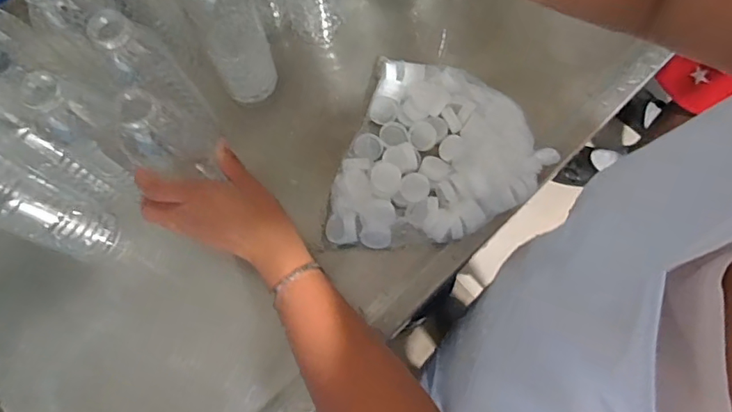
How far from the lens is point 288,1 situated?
576 millimetres

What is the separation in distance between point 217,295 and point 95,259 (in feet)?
0.45

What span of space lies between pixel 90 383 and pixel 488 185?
450 millimetres

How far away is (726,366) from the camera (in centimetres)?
19.1

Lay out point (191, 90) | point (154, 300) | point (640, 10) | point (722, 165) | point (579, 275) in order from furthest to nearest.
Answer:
1. point (154, 300)
2. point (191, 90)
3. point (640, 10)
4. point (579, 275)
5. point (722, 165)

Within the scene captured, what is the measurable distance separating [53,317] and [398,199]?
0.39 meters

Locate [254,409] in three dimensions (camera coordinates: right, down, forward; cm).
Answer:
(-10.9, 19.9, 49.2)

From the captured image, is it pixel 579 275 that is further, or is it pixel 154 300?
pixel 154 300

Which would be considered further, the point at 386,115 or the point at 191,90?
the point at 386,115

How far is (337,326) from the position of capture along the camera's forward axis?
15.42 inches

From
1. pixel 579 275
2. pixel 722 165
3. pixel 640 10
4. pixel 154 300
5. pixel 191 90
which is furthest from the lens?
pixel 154 300

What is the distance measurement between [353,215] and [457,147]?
0.14 m

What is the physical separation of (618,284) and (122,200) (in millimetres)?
505

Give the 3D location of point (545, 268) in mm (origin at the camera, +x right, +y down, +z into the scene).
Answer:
(122, 43, 338)

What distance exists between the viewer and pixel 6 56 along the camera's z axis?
1.376ft

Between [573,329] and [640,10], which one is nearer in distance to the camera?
[573,329]

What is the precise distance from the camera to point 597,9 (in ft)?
1.29

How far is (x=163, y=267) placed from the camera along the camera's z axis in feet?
1.81

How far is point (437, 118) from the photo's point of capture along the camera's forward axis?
563 millimetres

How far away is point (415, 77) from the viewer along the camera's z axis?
563 millimetres

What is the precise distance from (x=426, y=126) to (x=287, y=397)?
31.9 cm

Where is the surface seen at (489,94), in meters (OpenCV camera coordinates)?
(0.137, -0.123, 0.555)

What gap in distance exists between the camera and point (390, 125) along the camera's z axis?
1.864ft
